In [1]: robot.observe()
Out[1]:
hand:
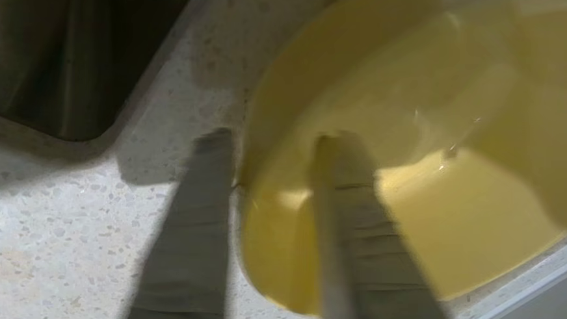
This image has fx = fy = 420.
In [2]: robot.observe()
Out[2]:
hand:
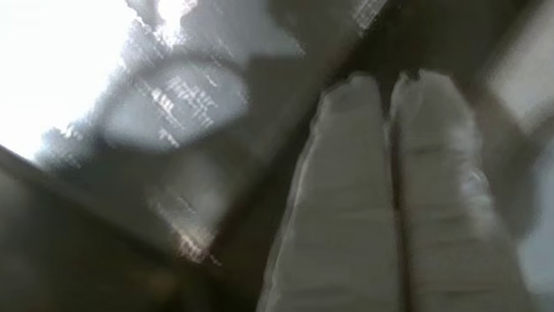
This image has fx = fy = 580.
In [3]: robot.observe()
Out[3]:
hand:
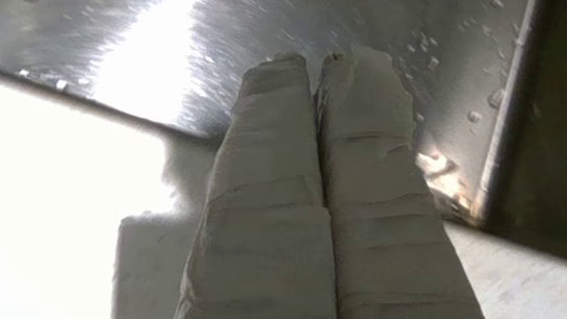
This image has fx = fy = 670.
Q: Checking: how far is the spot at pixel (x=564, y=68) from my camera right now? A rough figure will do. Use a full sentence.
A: The spot at pixel (x=564, y=68) lies at roughly 0.46 m from the camera.
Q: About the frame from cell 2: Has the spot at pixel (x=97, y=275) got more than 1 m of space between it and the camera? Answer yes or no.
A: no
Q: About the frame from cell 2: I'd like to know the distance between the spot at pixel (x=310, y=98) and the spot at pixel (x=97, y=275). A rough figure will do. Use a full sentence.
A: The segment joining the spot at pixel (x=310, y=98) and the spot at pixel (x=97, y=275) has a length of 0.22 m.
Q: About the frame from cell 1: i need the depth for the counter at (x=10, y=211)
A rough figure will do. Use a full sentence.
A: The range from the camera to the counter at (x=10, y=211) is 0.15 m.
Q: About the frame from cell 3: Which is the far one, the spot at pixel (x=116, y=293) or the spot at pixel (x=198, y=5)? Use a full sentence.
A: Measured from the camera, the farther of the spot at pixel (x=116, y=293) and the spot at pixel (x=198, y=5) is the spot at pixel (x=198, y=5).
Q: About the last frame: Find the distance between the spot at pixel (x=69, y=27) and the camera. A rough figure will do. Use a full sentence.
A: The camera sees the spot at pixel (x=69, y=27) at a depth of 0.45 m.
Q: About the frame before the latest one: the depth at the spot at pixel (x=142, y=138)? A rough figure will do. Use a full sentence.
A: The spot at pixel (x=142, y=138) sits 0.47 m from the camera.
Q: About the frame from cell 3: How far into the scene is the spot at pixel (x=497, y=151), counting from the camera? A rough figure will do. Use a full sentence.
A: The range from the camera to the spot at pixel (x=497, y=151) is 0.48 m.
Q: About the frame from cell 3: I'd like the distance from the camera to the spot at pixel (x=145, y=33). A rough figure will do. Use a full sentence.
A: The range from the camera to the spot at pixel (x=145, y=33) is 0.46 m.
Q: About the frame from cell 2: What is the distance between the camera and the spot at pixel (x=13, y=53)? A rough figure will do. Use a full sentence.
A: The depth at the spot at pixel (x=13, y=53) is 0.45 m.
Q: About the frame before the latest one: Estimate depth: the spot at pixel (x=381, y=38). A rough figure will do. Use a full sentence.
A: The spot at pixel (x=381, y=38) lies at roughly 0.49 m from the camera.
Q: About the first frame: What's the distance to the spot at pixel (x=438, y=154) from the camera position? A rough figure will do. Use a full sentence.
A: The spot at pixel (x=438, y=154) appears at a camera distance of 0.19 m.
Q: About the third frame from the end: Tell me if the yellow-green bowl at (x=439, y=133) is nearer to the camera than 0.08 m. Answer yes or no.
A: no
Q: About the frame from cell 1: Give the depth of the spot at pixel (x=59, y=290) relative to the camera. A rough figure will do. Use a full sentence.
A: Judging by eye, the spot at pixel (x=59, y=290) is 0.17 m from the camera.
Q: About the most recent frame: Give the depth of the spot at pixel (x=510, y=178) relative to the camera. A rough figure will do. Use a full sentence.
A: From the lens, the spot at pixel (x=510, y=178) is about 0.47 m away.
